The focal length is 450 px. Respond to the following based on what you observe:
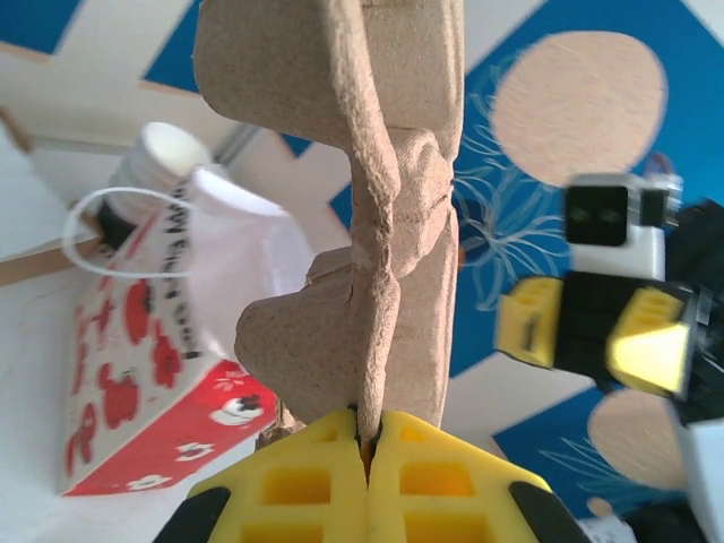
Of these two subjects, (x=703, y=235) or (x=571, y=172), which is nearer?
(x=703, y=235)

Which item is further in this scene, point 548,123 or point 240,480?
point 548,123

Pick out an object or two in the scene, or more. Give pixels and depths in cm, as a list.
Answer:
- brown moulded-pulp cup carrier [372, 171]: 7.8 cm

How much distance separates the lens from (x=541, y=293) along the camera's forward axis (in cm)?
27.2

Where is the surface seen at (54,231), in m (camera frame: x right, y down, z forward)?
(-0.349, -0.045, 0.499)

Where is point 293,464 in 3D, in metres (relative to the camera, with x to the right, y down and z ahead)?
(-0.011, 0.031, 0.071)

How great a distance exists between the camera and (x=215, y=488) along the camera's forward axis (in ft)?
0.21

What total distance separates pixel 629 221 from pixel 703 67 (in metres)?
0.53

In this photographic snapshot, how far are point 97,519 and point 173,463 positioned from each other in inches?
4.09

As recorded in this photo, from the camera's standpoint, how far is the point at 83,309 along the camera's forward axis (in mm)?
474

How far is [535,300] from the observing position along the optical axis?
265mm

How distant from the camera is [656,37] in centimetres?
62.7

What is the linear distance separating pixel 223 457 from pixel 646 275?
49.5cm

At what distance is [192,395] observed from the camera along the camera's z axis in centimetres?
31.7

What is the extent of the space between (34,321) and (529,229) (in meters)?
0.69

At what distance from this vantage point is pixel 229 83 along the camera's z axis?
0.307ft

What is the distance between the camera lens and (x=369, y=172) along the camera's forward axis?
3.08 inches

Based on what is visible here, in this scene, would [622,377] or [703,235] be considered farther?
[703,235]
